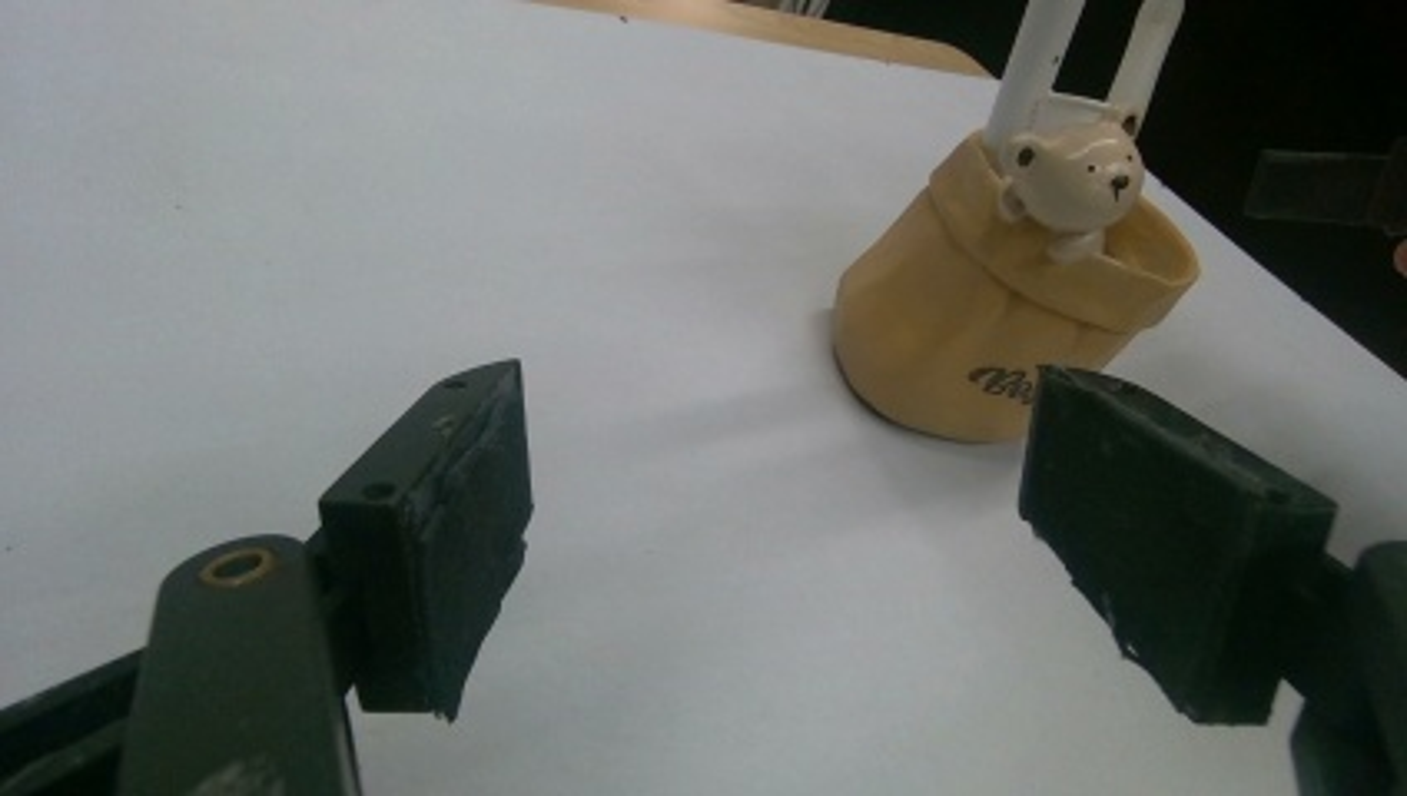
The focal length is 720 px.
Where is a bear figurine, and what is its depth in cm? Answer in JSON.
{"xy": [1073, 167], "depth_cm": 16.6}
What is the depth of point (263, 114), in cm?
22.2
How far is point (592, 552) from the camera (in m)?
0.165
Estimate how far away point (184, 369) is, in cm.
15.8
